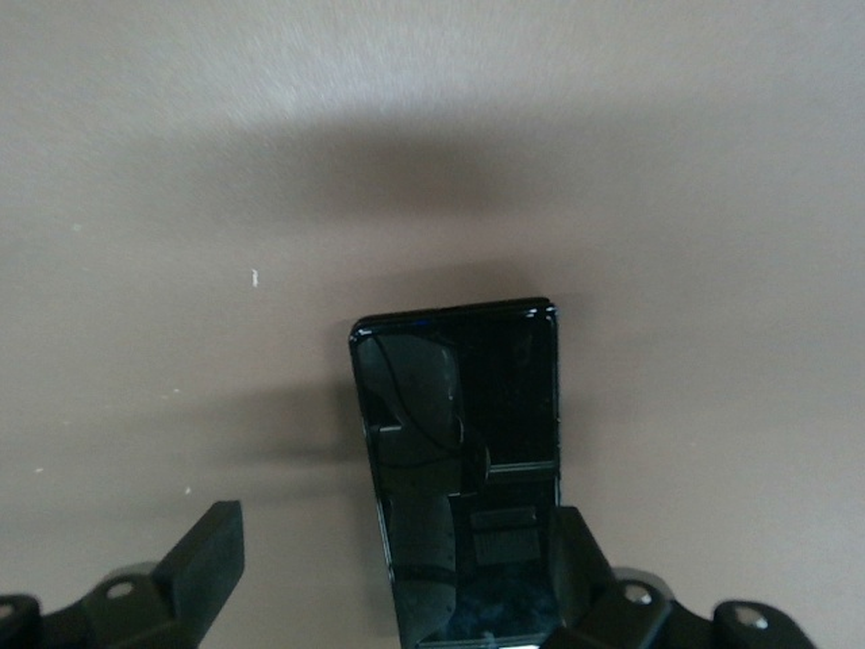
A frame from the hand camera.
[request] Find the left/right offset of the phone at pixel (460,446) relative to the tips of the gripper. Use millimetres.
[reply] Right: 20 millimetres.
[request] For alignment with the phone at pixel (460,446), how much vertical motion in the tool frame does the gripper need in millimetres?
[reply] Up: 13 millimetres.
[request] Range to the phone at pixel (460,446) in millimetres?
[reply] About 191 millimetres.
